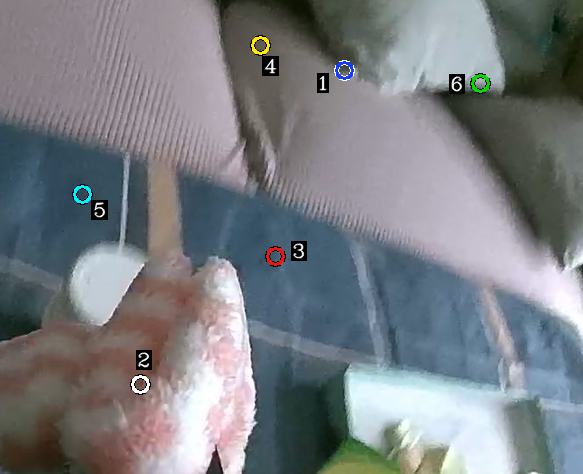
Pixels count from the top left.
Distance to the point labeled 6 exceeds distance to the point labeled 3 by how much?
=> about 0.500 metres
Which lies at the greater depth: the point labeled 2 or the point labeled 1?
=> the point labeled 1
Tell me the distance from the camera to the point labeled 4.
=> about 0.797 metres
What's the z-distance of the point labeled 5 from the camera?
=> about 0.390 metres
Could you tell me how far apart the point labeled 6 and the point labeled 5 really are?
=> about 0.824 metres
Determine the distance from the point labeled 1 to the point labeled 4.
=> about 0.134 metres
